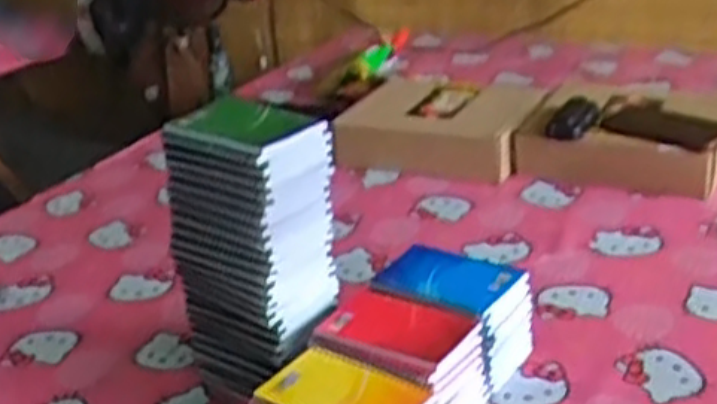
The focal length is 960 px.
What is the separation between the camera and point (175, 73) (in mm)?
2568

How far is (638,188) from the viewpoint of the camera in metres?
1.413

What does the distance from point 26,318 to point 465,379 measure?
0.601m

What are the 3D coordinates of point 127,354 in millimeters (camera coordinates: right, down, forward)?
(-259, 171, 1073)

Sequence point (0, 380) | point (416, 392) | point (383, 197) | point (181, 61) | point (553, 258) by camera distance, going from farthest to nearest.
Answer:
point (181, 61)
point (383, 197)
point (553, 258)
point (0, 380)
point (416, 392)

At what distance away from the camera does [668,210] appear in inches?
51.80

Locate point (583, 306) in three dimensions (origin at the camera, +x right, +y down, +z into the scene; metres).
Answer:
(0.258, 0.120, 1.101)

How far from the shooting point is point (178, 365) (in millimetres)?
1033

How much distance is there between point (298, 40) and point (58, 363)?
5.291 ft

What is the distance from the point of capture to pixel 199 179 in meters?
0.869

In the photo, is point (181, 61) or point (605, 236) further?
point (181, 61)

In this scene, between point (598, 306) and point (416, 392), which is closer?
point (416, 392)

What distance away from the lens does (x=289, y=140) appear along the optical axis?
0.833 metres

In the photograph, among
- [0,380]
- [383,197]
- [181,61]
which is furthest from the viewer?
[181,61]

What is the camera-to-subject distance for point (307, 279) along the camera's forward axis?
2.953 feet

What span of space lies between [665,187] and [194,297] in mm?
761

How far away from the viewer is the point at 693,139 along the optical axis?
165.9cm

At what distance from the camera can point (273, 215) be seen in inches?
32.90

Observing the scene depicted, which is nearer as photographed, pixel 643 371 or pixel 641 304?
pixel 643 371

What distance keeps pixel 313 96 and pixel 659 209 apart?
0.718 m

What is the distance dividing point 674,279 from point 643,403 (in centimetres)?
24.8

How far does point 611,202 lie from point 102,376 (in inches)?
28.44

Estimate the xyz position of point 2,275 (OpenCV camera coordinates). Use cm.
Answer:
(-46.7, 9.6, 125.1)
